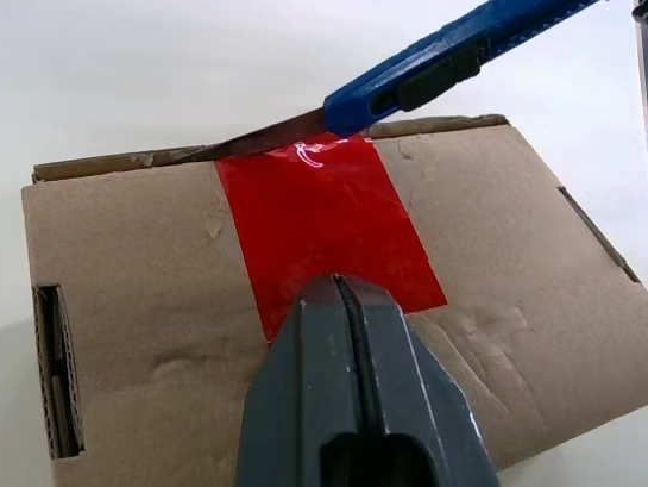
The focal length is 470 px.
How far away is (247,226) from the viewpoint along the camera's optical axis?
112 millimetres

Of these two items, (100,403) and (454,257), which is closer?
(100,403)

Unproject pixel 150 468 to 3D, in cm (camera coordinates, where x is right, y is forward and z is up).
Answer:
(-3.0, 7.9, -4.0)

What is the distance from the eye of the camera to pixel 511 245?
12.7 cm

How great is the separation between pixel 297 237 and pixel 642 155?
0.23 metres

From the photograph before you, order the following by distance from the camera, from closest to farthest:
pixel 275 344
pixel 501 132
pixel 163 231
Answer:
pixel 275 344 < pixel 163 231 < pixel 501 132

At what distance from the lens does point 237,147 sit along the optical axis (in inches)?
4.86

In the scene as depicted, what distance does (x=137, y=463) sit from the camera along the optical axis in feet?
0.26

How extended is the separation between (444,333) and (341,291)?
3.4 cm

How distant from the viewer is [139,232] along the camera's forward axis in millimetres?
105

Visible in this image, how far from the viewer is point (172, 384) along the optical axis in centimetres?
8.8

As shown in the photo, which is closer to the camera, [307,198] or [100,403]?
[100,403]

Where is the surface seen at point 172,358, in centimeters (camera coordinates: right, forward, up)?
(-3.0, 9.1, -2.3)

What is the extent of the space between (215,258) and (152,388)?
3.1cm

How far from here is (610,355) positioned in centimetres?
11.0

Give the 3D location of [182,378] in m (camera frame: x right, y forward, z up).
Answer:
(-0.027, 0.089, -0.026)

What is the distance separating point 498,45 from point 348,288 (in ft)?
0.20

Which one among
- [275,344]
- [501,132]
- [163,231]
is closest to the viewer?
[275,344]

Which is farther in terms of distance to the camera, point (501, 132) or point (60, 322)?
point (501, 132)

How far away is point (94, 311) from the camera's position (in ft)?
0.31

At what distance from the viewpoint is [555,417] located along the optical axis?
0.324 ft

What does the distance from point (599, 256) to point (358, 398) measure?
0.10m

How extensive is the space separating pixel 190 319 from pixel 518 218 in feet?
0.30
